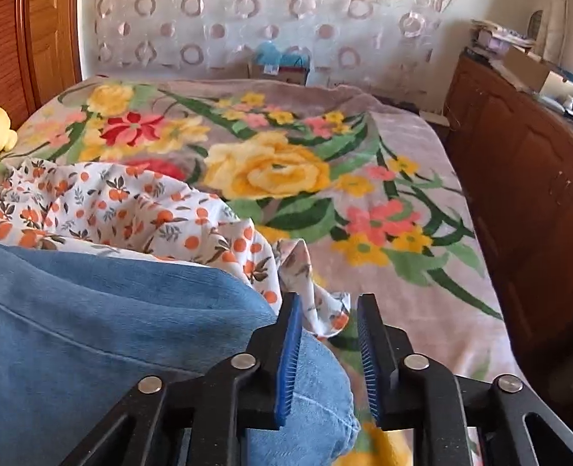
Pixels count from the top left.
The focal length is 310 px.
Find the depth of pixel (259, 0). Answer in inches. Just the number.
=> 50.6
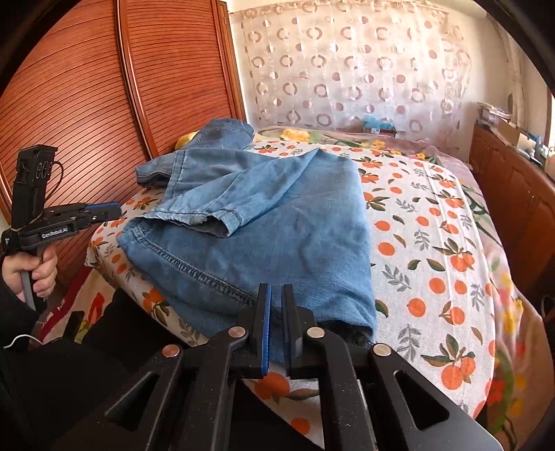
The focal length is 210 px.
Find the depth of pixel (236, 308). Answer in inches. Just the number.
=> 5.6
